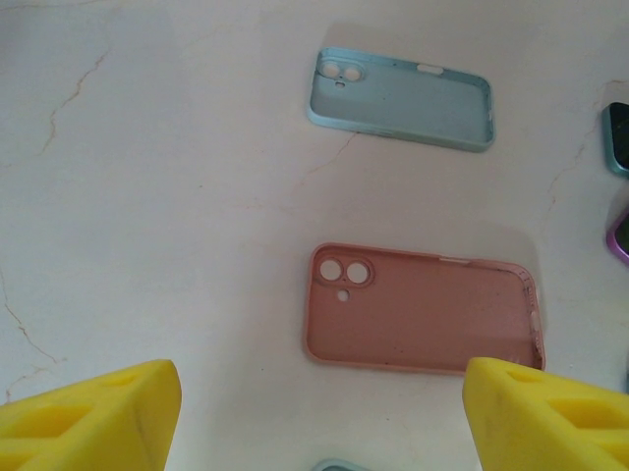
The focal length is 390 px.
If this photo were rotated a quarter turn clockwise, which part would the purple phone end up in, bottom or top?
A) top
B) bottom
B)
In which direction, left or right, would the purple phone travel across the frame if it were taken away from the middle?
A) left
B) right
B)
